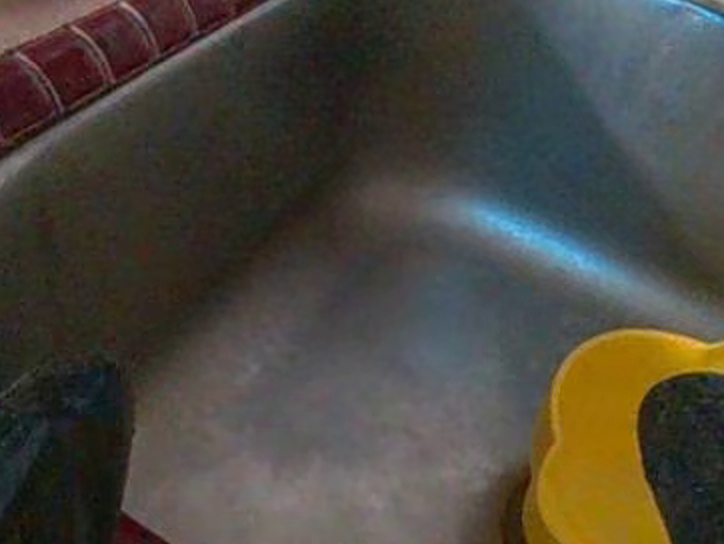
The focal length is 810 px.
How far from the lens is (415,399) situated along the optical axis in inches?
13.66

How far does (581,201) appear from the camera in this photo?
0.390 meters

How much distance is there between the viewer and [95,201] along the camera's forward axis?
21.5 cm

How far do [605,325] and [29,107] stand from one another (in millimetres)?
289

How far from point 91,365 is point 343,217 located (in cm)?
29.9

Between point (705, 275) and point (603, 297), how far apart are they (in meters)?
0.045

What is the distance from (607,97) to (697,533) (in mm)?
297

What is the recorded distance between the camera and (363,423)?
1.093 feet

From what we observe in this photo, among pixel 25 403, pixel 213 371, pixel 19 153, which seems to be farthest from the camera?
pixel 213 371

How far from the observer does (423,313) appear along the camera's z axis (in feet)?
1.246

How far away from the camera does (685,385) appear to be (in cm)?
10.1

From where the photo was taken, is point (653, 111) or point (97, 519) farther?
point (653, 111)

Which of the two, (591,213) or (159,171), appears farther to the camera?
(591,213)

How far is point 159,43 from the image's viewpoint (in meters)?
0.222

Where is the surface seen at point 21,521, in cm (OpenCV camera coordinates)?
(-2.9, 2.1, 6.5)

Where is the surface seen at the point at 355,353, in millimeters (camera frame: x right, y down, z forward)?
(-4, 36, 355)

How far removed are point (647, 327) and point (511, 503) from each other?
4.85 inches

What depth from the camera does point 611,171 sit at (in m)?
0.375

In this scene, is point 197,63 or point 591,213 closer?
point 197,63

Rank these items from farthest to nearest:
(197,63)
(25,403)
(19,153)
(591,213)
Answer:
(591,213) > (197,63) > (19,153) > (25,403)

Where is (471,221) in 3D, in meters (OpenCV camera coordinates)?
(0.053, -0.025, 0.406)

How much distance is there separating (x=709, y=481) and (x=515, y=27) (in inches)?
11.67

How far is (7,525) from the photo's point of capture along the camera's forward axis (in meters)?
0.063
